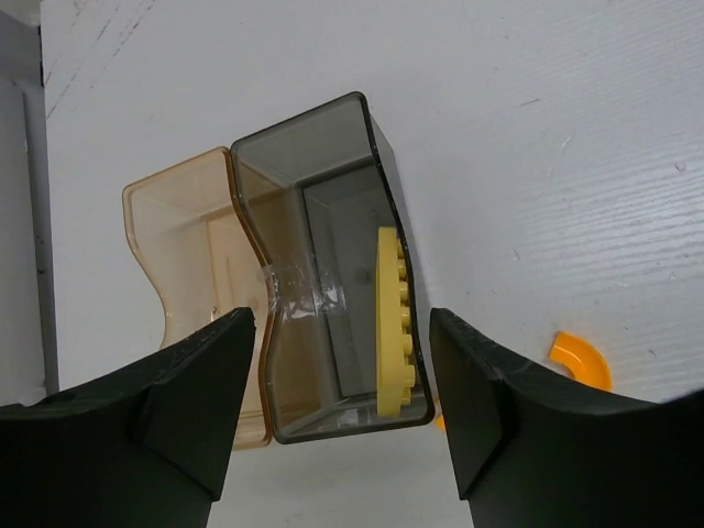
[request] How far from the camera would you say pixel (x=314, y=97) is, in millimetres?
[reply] ~296 millimetres
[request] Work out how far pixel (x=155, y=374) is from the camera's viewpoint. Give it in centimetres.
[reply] ~8.8 centimetres
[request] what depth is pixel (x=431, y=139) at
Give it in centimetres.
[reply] ~26.2 centimetres
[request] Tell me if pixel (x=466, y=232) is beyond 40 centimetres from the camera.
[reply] Nope
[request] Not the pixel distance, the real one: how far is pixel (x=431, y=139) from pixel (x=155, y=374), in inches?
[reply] ~8.7 inches
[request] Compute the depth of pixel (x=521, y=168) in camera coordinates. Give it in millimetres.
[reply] ~241 millimetres
